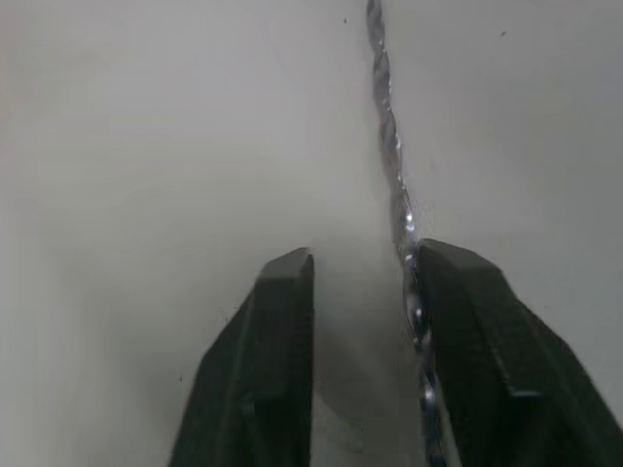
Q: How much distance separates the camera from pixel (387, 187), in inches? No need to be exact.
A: Approx. 4 in.
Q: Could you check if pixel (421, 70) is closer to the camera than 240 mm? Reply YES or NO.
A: YES.
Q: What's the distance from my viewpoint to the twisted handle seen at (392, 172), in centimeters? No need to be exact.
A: Approx. 10 cm.
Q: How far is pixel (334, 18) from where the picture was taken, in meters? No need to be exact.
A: Approx. 0.12 m.
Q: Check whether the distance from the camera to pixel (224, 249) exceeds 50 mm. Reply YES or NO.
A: YES.
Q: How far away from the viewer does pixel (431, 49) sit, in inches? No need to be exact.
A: Approx. 4 in.
